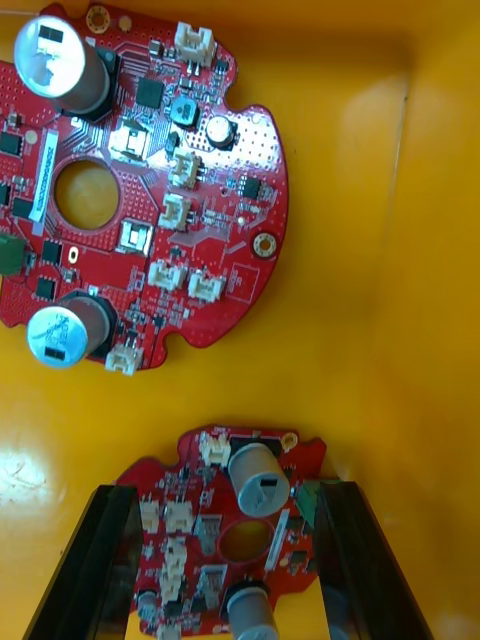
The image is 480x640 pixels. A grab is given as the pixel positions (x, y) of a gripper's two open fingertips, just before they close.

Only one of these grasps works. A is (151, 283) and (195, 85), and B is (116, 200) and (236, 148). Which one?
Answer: B

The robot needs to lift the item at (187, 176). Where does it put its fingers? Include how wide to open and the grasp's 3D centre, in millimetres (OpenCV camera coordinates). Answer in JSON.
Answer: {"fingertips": [[113, 171], [253, 201]], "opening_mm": 37, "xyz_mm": [-12, -32, 100]}

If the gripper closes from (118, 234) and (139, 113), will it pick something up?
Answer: No

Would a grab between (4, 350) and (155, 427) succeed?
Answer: No

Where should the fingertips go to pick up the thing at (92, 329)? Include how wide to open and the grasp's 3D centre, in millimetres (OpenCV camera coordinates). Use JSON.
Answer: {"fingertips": [[80, 390], [121, 268]], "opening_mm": 39, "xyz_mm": [-36, 6, 109]}

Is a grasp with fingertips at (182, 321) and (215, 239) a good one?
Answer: Yes

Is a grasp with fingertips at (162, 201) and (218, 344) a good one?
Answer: No

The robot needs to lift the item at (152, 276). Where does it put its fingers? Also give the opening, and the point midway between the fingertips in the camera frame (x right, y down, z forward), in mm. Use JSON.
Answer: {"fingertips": [[134, 266], [247, 296]], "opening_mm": 31, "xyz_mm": [-11, -8, 106]}

